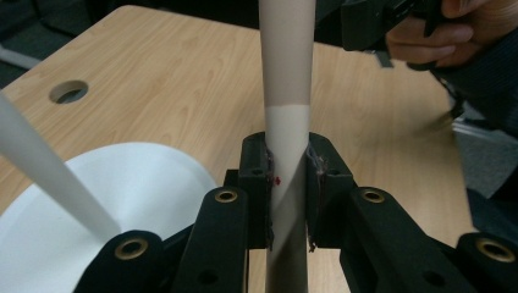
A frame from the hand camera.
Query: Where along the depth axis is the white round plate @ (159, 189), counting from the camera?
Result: 26.7cm
